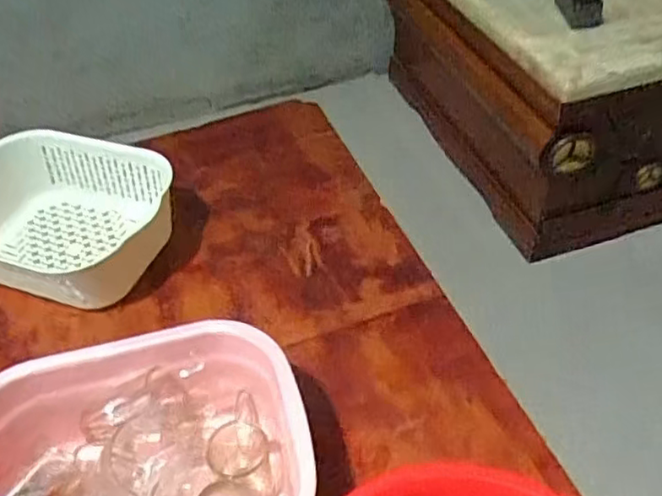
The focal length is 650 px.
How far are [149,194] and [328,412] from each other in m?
0.39

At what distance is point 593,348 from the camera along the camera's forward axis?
162.0 cm

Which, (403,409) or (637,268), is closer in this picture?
(403,409)

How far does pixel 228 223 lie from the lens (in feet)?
2.79

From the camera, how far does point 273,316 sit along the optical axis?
0.75 m

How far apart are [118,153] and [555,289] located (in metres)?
1.14

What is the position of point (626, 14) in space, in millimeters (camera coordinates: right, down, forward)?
(543, -429, 1213)

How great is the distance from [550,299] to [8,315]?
1255mm

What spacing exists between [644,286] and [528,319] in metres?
0.28

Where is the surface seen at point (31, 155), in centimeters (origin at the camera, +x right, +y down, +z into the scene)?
(-40.0, -12.3, 85.5)

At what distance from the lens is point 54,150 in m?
0.85

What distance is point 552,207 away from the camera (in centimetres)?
139.5

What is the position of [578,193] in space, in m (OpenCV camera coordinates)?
(0.518, -0.114, 1.379)

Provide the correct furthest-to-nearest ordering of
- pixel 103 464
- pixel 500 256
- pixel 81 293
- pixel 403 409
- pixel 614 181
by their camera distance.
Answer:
pixel 500 256 > pixel 614 181 > pixel 81 293 > pixel 403 409 > pixel 103 464

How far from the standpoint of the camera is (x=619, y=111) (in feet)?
3.99

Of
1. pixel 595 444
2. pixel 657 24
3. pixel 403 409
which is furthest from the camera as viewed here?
pixel 595 444

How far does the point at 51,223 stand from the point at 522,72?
0.77 m

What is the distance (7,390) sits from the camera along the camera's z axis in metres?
0.57

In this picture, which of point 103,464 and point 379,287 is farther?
point 379,287

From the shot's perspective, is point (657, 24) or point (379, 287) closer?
point (379, 287)

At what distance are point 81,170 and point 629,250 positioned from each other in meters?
1.23

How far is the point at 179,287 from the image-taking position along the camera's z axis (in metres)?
0.80

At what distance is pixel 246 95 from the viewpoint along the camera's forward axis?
1.88 m
